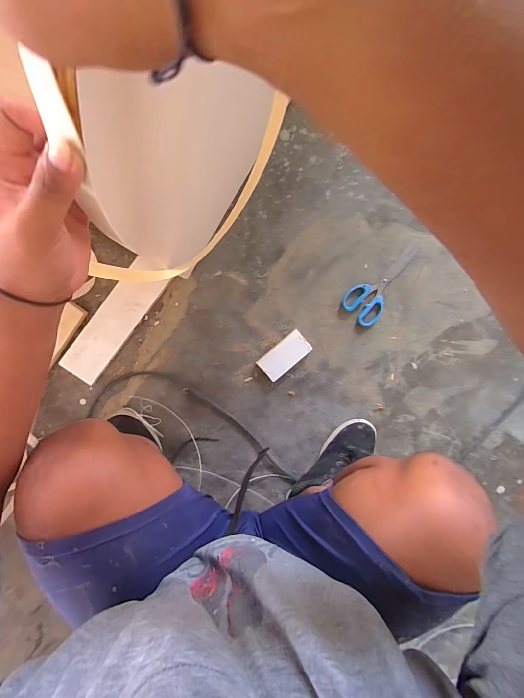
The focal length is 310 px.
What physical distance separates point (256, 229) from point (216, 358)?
0.902 ft

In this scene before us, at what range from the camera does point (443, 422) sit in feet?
2.307

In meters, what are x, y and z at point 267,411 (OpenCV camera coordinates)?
(0.011, 0.139, 0.674)

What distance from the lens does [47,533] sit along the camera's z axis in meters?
0.262

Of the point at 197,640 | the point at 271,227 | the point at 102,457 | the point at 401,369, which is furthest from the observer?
the point at 401,369

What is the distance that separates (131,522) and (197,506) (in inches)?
4.67

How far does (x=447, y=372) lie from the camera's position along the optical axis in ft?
2.347

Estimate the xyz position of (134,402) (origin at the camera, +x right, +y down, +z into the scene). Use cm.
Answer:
(-27.2, 11.4, 65.2)

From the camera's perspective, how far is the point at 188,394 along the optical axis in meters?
0.659

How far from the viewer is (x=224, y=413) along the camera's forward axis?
671 mm

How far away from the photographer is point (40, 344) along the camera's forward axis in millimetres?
250

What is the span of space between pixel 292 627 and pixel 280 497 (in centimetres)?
51.3

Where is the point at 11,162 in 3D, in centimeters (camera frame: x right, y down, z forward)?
(-15.3, -11.4, 18.6)

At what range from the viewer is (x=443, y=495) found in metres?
0.290

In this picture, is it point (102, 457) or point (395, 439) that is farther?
point (395, 439)

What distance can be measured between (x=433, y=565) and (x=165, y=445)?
0.540 m

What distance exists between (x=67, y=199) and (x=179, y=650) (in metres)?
0.275

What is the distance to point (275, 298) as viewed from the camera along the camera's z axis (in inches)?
24.96

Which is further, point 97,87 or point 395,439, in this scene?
point 395,439

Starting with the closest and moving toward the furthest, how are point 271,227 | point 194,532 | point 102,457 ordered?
point 102,457
point 194,532
point 271,227

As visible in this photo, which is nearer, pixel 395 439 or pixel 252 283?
pixel 252 283

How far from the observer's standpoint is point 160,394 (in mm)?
659

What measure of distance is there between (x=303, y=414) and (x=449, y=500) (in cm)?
40.5
